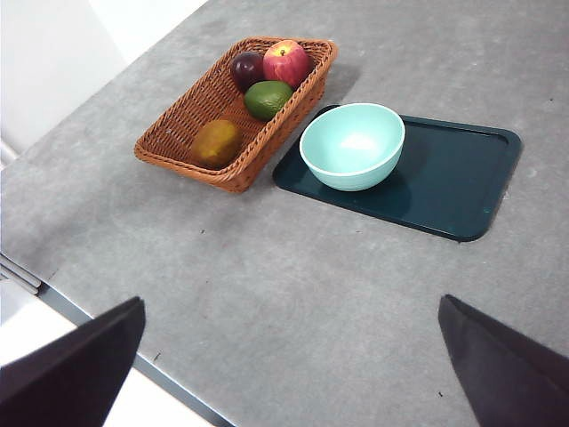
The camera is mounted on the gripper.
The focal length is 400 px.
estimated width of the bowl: 11.6 cm
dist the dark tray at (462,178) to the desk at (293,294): 22.6 cm
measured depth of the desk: 41.5 cm
